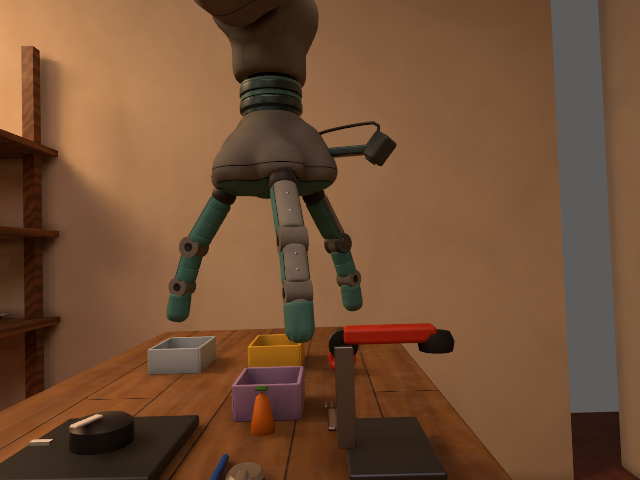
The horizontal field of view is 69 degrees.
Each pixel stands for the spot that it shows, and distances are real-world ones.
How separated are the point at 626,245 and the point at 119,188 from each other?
2.250 meters

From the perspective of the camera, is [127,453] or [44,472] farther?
[127,453]

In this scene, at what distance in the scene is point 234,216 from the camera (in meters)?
2.059

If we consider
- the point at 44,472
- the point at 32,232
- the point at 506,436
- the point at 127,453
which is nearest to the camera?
the point at 44,472

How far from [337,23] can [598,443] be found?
2429 mm

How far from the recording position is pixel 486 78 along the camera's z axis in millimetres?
2059

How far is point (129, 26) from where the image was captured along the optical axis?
209.3cm

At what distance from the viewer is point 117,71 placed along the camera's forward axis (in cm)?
208.7

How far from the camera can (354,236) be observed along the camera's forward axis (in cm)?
204.8

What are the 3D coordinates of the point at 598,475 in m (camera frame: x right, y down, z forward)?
(1.221, 1.032, 2.036)

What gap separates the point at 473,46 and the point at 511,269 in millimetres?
1002

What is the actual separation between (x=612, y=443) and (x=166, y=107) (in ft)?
8.954

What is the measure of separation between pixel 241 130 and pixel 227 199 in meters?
0.075

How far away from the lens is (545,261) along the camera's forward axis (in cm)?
203.1

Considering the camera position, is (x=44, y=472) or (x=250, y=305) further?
(x=250, y=305)

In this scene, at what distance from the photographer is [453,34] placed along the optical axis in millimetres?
2068

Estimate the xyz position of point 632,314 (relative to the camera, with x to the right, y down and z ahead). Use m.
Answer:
(1.351, 0.322, 2.007)

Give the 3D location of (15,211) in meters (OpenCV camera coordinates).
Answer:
(-1.361, -0.127, 2.075)

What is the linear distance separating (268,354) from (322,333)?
0.436 metres

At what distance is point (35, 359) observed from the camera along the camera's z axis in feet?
6.458

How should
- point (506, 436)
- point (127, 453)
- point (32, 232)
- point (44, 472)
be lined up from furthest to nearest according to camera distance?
1. point (506, 436)
2. point (32, 232)
3. point (127, 453)
4. point (44, 472)

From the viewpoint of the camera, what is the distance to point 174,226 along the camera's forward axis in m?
2.062

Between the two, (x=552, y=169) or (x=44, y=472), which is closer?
(x=44, y=472)
